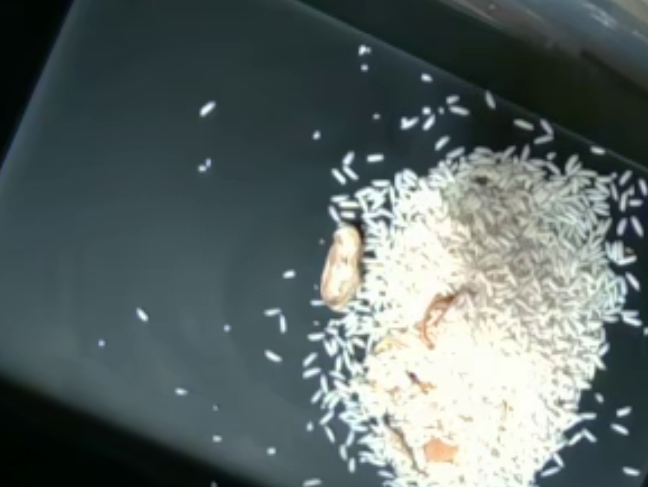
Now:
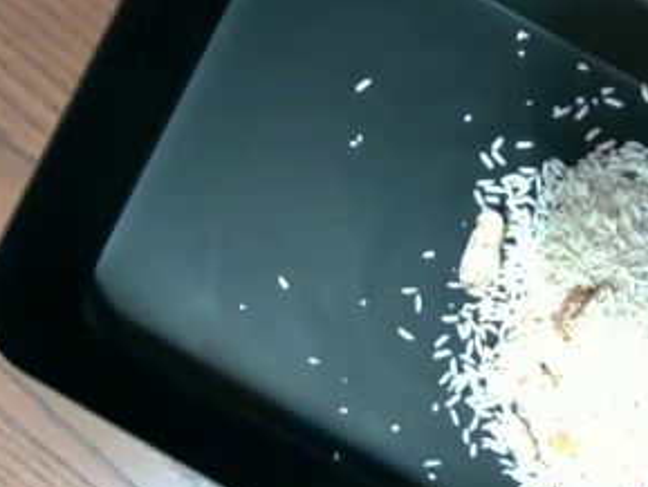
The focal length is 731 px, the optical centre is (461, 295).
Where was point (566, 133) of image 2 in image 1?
[415, 144]
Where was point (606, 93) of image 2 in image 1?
[451, 101]
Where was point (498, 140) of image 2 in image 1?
[349, 155]
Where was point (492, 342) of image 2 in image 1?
[360, 356]
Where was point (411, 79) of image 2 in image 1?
[255, 99]
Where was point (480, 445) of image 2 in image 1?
[359, 459]
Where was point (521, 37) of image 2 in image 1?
[363, 51]
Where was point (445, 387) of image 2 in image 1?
[317, 405]
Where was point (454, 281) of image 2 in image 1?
[316, 299]
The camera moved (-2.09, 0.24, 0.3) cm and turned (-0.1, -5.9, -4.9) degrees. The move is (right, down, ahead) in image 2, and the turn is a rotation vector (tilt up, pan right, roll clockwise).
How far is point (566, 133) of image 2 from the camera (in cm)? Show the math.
In image 1: (415, 144)
Lens distortion: small
With the camera's turn undone = (415, 144) rotated by (0.1, 5.9, 4.9) degrees = (503, 143)
Parallax in x = 503 − 566 = -63 px
Pixels from centre = 503 − 461 = 42 px
Depth = (focal length × move right − pixels from centre × move ahead) / parallax = (731 × (-2.09) − 42 × 0.3) / (-63) = (-1527.79 − 12.6) / (-63) = -1540.39 / (-63) = 24.5 cm
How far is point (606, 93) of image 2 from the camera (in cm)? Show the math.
In image 1: (451, 101)
Lens distortion: small
With the camera's turn undone = (451, 101) rotated by (0.1, 5.9, 4.9) degrees = (543, 102)
Parallax in x = 543 − 606 = -63 px
Pixels from centre = 543 − 461 = 82 px
Depth = (focal length × move right − pixels from centre × move ahead) / parallax = (731 × (-2.09) − 82 × 0.3) / (-63) = (-1527.79 − 24.6) / (-63) = -1552.39 / (-63) = 24.6 cm
